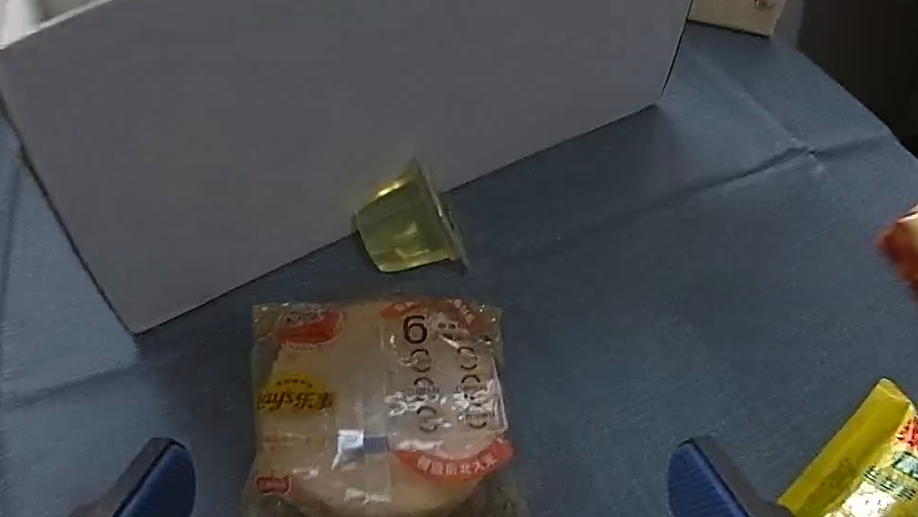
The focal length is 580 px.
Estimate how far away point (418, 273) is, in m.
0.214
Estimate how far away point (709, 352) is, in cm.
19.9
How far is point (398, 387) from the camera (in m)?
0.166
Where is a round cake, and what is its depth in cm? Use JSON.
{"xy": [380, 433], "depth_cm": 15.6}
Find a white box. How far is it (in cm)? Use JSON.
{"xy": [333, 77], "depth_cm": 16.5}
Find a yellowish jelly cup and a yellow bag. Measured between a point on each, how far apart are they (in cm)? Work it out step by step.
Yellowish jelly cup: pixel (408, 227), depth ≈ 20.7 cm
Yellow bag: pixel (881, 494), depth ≈ 14.4 cm
Gap in the image plane ≈ 18.8 cm
Depth gap = 20.7 − 14.4 = 6.3 cm
Straight-line distance = √(gap in the image plane² + depth gap²) = √(18.8² + 6.3²) = 19.8 cm
